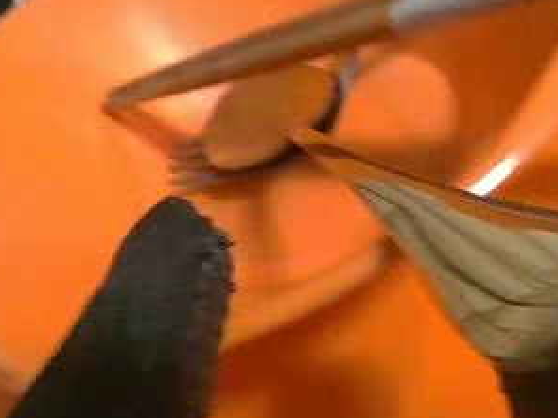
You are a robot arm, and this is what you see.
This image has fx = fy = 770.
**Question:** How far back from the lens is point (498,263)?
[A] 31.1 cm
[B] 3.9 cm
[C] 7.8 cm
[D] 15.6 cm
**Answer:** [C] 7.8 cm

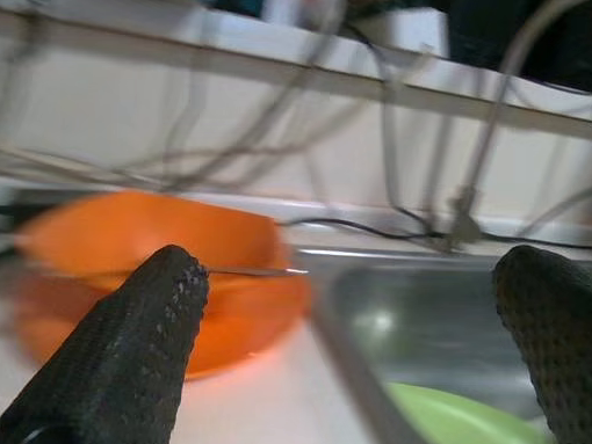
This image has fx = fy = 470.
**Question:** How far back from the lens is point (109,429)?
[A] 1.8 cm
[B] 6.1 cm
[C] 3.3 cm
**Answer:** [B] 6.1 cm

